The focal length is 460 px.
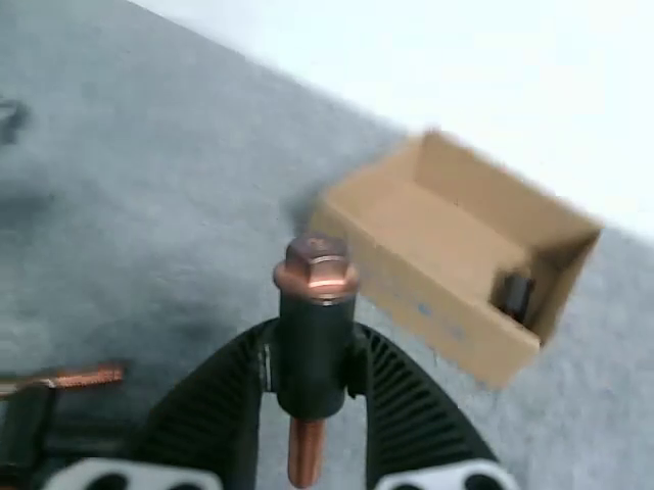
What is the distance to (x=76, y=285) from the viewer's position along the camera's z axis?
0.829 feet

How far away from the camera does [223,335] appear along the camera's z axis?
25.1 centimetres

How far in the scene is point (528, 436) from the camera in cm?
25.2

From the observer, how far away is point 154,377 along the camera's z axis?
226 millimetres

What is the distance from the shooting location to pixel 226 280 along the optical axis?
278 millimetres

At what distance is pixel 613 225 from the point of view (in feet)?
1.40

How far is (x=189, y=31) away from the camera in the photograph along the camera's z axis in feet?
1.68

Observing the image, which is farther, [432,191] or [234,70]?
[234,70]

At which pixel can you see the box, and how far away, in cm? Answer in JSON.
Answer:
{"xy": [450, 230], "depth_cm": 36.4}

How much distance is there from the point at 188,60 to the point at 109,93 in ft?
0.33

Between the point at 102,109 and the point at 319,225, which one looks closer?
the point at 319,225

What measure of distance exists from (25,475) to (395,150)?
0.920 feet

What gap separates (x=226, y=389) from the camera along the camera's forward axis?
92 millimetres

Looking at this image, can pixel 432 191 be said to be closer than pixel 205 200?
No

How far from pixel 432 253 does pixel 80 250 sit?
0.23 metres

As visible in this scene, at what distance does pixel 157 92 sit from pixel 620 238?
0.44 meters

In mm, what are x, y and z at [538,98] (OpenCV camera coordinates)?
(171, -125, 395)

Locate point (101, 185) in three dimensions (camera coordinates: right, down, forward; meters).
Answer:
(-0.158, -0.040, 0.309)
